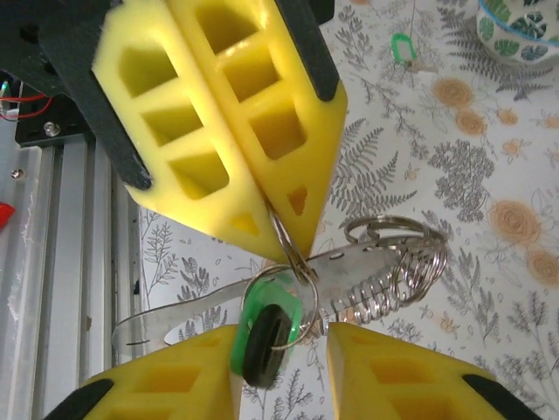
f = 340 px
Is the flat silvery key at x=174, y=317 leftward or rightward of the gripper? Should be left.
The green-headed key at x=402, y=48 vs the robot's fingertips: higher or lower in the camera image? The green-headed key at x=402, y=48 is higher in the camera image.
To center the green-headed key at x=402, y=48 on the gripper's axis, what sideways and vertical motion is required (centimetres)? Move 13.5 centimetres to the right and 7.5 centimetres up.
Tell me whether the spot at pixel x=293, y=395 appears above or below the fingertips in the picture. In the picture, the spot at pixel x=293, y=395 is below the fingertips.
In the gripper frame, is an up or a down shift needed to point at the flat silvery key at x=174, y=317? Shift down.
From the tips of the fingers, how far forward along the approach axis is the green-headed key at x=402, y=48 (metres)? Estimated 0.347 metres.
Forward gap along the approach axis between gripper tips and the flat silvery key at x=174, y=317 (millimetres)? 124 millimetres or so.
